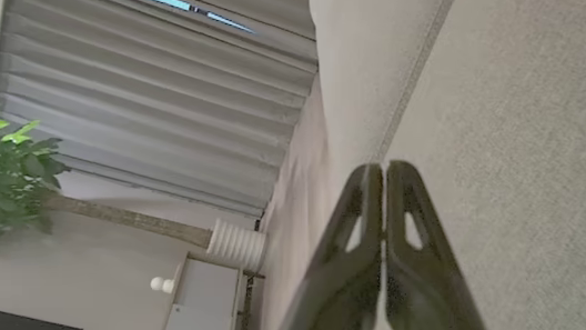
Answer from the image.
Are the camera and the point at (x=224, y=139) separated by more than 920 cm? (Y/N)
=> N.
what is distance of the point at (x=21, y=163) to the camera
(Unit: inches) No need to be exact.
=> ~133 in.
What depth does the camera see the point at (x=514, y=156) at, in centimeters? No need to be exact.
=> ~23 cm.
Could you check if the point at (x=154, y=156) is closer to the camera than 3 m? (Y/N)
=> N.
